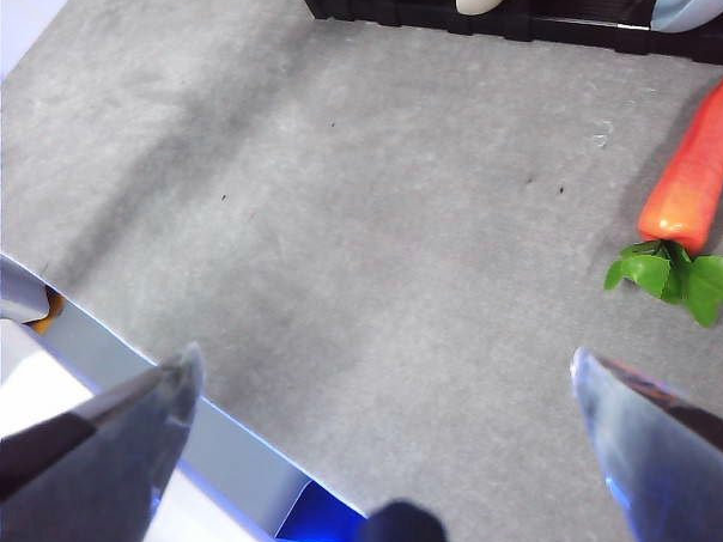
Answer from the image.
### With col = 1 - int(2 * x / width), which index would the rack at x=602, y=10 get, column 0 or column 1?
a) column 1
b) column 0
b

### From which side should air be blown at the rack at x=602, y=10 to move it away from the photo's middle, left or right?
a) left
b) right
a

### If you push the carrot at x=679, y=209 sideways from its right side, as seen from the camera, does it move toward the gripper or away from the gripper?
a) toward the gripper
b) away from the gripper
a

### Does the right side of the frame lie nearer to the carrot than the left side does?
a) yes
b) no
a

